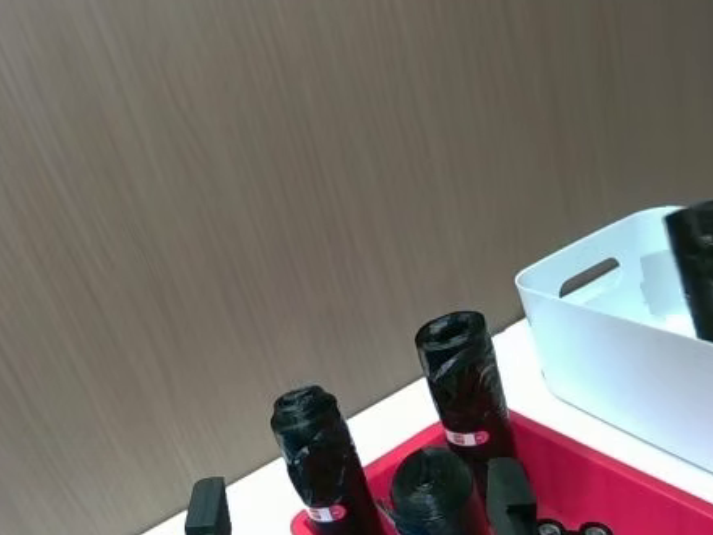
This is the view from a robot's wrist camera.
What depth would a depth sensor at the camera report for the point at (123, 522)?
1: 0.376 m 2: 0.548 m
2

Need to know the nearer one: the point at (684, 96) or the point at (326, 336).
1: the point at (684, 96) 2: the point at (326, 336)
2

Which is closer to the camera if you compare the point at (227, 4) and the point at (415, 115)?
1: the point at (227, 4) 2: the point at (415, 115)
1

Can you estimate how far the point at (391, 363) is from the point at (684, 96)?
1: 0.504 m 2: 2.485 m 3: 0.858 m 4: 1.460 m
1

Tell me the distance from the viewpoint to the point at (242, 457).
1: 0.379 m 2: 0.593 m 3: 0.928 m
2

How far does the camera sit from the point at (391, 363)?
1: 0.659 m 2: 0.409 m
1

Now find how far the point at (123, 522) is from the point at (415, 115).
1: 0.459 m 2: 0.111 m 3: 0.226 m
1

